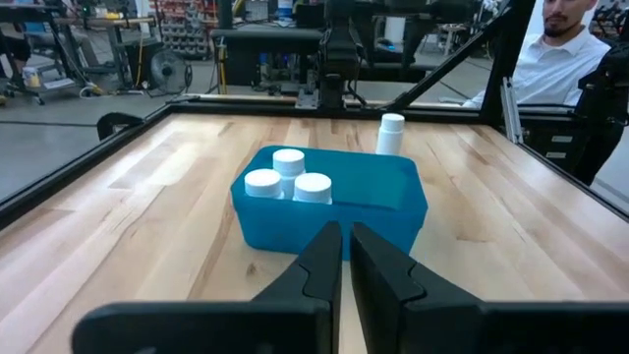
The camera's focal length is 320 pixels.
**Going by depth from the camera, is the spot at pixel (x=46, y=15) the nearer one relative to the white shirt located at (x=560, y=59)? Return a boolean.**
false

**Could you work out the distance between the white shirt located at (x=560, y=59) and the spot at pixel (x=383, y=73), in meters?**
approximately 0.595m

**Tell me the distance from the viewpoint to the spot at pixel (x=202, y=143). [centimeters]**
approximately 60.7cm

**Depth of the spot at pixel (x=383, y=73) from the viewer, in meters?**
approximately 1.112m

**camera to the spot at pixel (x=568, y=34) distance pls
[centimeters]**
approximately 105.0cm

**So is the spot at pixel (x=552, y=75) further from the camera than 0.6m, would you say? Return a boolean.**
true

